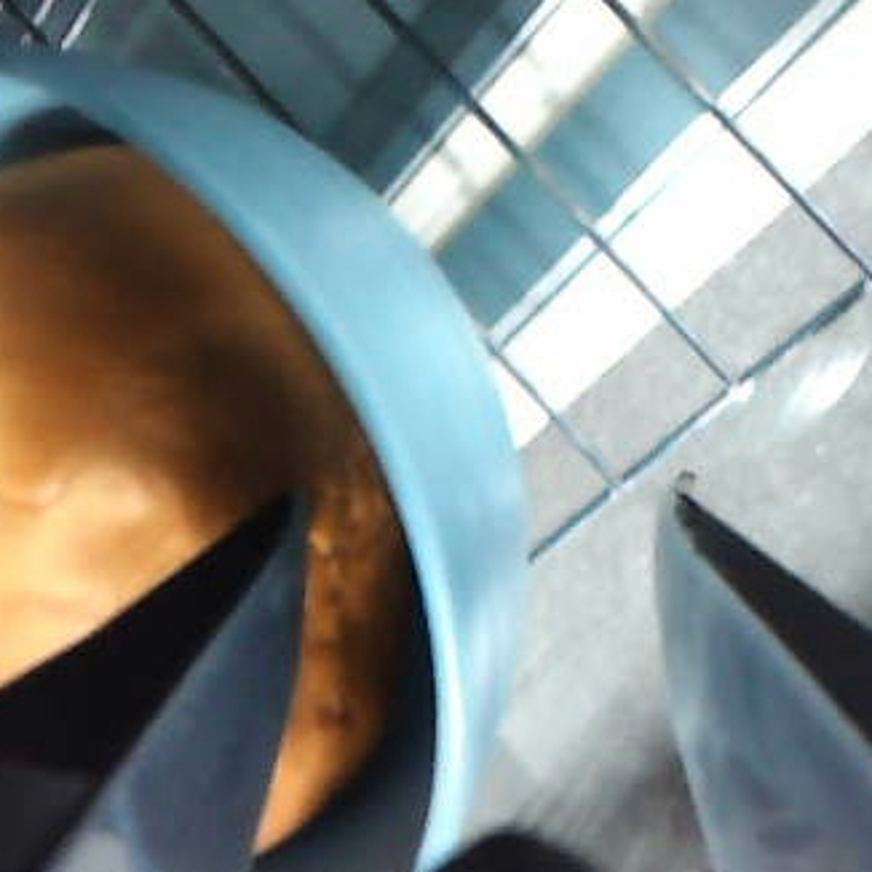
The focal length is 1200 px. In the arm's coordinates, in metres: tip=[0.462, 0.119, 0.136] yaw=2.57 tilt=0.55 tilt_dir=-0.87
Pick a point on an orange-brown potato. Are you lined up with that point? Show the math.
Orange-brown potato: at (108, 386)
Spot straight below the gripper: (493, 520)
Offset right in the image ≈ -0.033 m
Offset up in the image ≈ 0.017 m
Image right, in the arm's axes = (cos(yaw), sin(yaw)) = (cos(2.57), sin(2.57)) = (-0.841, 0.541)
Image up, in the arm's axes = (-sin(yaw), cos(yaw)) = (-0.541, -0.841)
Move = offset right × image right + offset up × image up = -0.033 × (-0.841, 0.541) + 0.017 × (-0.541, -0.841) = (0.019, -0.032) m
Goal = tip + move = (0.462, 0.119) + (0.019, -0.032) = (0.481, 0.087) m
Distance to move = √(0.019² + (-0.032)²) = 0.037 m
Lined up (within 0.02 m)? 0.037 ≥ 0.02, so no
